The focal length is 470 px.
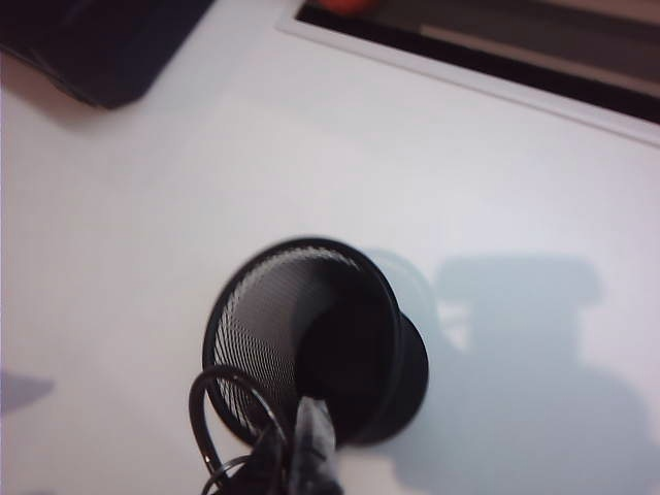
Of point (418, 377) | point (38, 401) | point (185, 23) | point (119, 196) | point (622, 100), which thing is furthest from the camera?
point (185, 23)

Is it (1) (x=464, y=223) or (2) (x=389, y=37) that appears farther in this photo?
(2) (x=389, y=37)

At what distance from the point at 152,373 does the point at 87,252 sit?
0.134 meters

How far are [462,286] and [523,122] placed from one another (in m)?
0.119

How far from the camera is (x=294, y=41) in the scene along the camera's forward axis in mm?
410

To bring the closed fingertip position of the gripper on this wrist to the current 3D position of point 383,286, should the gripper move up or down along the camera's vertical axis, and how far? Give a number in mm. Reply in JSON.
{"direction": "up", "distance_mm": 20}

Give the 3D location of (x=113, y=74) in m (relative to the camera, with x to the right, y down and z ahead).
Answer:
(-0.193, -0.149, 0.410)

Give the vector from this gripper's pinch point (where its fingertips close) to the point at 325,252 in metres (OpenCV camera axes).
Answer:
(0.004, -0.034, 0.117)

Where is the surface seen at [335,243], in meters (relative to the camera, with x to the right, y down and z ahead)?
(0.000, -0.001, 0.210)

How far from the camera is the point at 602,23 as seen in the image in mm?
322

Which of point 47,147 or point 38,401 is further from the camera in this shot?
point 47,147

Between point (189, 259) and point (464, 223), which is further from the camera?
point (189, 259)

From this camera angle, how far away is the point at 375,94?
1.181 feet

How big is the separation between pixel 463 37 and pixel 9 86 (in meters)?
0.506

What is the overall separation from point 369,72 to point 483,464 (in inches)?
11.17

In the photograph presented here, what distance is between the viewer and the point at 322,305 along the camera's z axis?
287 millimetres

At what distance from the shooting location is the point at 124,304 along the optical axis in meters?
0.364

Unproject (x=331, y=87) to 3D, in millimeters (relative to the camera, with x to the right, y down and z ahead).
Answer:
(-4, -128, 377)

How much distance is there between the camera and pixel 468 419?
25.6 cm

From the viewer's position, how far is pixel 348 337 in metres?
0.282

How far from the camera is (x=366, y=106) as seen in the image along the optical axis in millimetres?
359

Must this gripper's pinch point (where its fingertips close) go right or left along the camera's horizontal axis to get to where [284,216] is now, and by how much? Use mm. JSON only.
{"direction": "left", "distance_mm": 29}

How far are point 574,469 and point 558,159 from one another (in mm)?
177

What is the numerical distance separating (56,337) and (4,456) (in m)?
0.091

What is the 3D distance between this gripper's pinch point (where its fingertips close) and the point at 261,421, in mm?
109

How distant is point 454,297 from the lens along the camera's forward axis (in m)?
0.283

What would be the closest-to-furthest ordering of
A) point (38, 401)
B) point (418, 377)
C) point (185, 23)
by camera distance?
point (418, 377) → point (38, 401) → point (185, 23)
